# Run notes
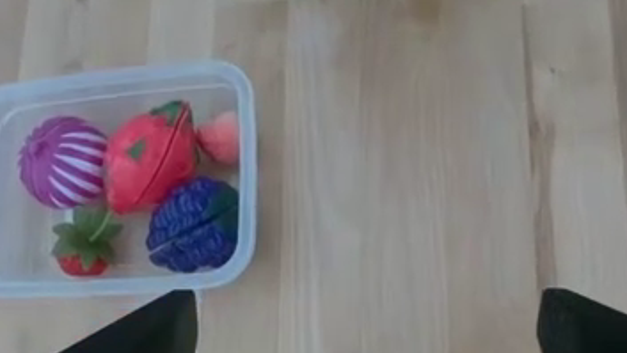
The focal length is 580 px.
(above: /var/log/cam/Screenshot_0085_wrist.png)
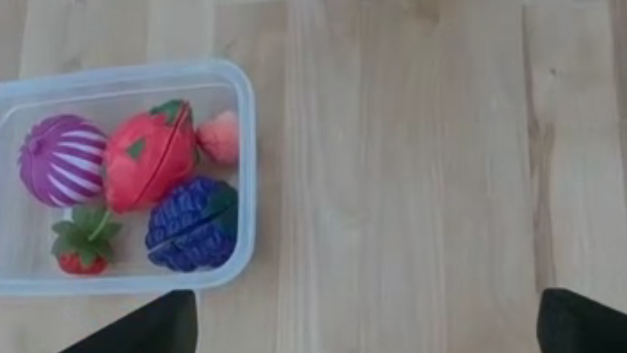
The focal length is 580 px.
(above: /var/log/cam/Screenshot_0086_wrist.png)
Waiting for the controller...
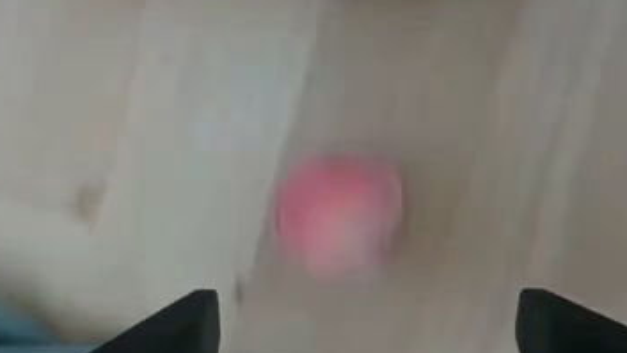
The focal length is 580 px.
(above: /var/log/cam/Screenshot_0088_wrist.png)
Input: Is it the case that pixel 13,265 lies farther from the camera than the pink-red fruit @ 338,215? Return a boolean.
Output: True
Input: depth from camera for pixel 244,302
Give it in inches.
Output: 6.2 inches.
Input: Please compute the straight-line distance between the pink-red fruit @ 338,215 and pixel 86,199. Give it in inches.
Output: 2.9 inches.
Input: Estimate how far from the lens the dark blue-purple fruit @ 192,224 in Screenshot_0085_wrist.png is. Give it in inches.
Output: 11.7 inches.
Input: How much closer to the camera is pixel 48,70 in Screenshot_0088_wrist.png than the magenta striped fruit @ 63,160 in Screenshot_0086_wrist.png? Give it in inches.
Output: 6.5 inches.
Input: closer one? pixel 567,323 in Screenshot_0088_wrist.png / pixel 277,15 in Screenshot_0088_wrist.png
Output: Pixel 567,323 in Screenshot_0088_wrist.png.
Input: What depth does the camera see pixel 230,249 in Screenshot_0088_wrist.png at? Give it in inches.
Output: 6.2 inches.
